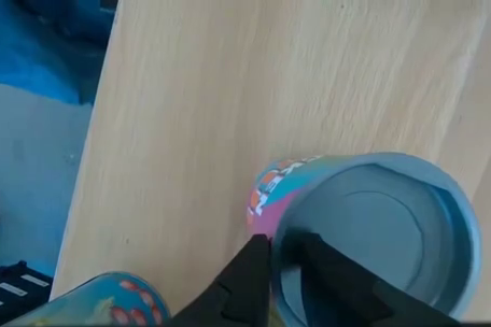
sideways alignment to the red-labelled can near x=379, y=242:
Right: 3.3 centimetres.
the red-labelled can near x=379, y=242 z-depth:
11.5 centimetres.
